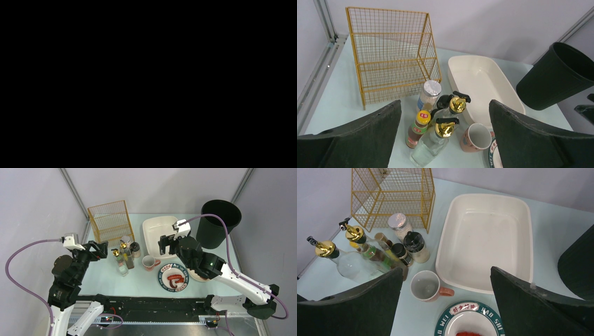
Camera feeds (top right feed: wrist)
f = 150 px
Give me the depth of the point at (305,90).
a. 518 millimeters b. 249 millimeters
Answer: a.
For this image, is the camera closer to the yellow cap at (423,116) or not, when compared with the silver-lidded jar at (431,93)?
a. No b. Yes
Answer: b.
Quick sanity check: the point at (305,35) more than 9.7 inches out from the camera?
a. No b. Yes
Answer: b.
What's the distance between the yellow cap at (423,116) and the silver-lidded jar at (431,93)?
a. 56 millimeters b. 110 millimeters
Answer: b.
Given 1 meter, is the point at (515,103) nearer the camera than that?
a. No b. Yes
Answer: b.
